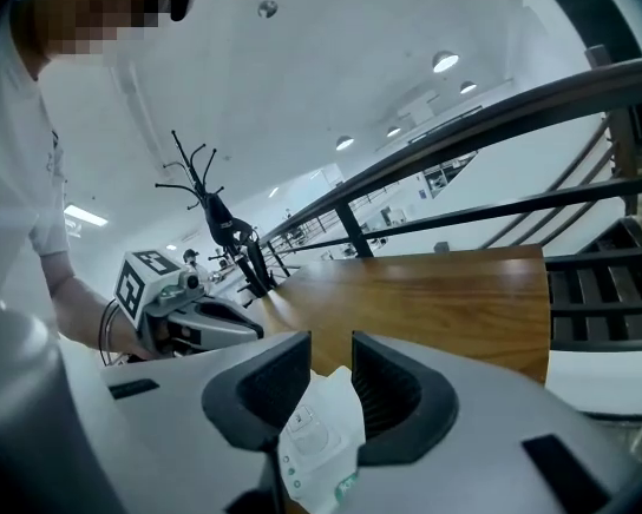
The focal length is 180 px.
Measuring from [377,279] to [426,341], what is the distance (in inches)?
10.28

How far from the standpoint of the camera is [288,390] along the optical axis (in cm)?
8.0

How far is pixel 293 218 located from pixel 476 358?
3.599 feet

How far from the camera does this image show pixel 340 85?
10.529ft

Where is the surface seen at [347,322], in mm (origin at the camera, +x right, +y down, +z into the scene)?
(60, 152, 399)

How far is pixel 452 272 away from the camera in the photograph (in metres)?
0.337

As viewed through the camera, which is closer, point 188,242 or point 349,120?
point 188,242

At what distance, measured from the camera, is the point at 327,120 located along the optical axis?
4484 mm

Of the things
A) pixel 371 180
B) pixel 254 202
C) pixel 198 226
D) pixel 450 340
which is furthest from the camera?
pixel 254 202

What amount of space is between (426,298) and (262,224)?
5.360m

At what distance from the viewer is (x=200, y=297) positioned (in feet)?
0.734

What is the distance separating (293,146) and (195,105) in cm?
275.8

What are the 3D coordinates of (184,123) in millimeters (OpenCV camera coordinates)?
(-2481, -2349, 2264)

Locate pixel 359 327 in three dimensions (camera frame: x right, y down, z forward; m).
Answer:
(0.081, 0.151, 0.365)

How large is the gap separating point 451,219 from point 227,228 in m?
0.940

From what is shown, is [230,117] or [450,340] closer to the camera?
[450,340]

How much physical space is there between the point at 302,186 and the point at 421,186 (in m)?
4.822

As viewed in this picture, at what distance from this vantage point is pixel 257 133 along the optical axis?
3691mm

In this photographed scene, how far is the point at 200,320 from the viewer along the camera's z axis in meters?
0.172

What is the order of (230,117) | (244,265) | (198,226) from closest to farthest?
1. (244,265)
2. (230,117)
3. (198,226)

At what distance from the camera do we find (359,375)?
9.6 cm

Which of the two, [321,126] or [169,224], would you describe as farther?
[321,126]

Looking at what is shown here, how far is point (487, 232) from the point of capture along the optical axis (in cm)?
141.6
